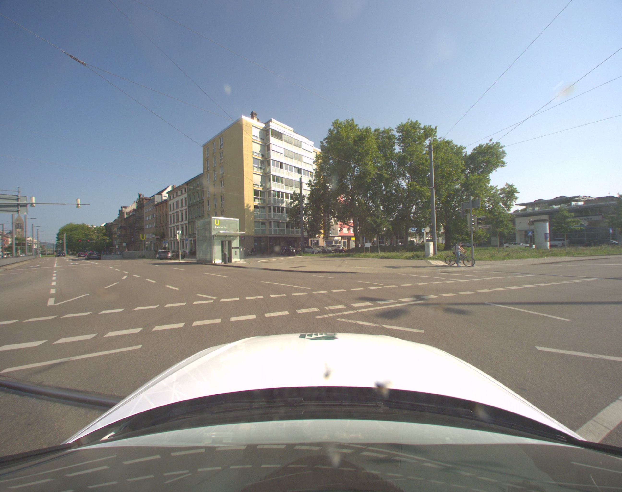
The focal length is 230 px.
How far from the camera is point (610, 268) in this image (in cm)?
1088

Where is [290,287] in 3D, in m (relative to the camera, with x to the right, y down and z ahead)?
(-0.76, 1.31, 7.23)

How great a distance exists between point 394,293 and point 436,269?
23.6ft

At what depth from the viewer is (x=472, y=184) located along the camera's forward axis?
1358 inches

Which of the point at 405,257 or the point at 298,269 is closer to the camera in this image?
the point at 298,269

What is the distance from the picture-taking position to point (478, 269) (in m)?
11.9

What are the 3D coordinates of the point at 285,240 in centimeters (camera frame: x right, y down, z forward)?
(-580, -78, 4499)

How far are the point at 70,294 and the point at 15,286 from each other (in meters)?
4.74

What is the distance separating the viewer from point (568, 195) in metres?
49.5

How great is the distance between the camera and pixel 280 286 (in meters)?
7.49

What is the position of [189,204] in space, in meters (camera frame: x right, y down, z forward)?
(-28.90, -9.04, 53.31)

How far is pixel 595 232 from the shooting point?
48.5 m

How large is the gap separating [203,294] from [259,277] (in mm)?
3348

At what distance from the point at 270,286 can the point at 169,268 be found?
10.5m

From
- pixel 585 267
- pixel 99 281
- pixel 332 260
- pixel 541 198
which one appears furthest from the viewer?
pixel 541 198

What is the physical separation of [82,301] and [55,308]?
2.13 ft

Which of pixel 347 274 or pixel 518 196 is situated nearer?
pixel 347 274

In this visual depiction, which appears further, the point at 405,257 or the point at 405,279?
the point at 405,257

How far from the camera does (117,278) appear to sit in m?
10.3

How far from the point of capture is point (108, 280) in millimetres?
9997

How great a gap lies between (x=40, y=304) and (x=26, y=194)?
22.7m

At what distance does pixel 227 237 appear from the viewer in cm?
2277

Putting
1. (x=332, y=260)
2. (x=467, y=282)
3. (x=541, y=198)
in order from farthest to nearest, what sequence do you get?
(x=541, y=198) > (x=332, y=260) > (x=467, y=282)
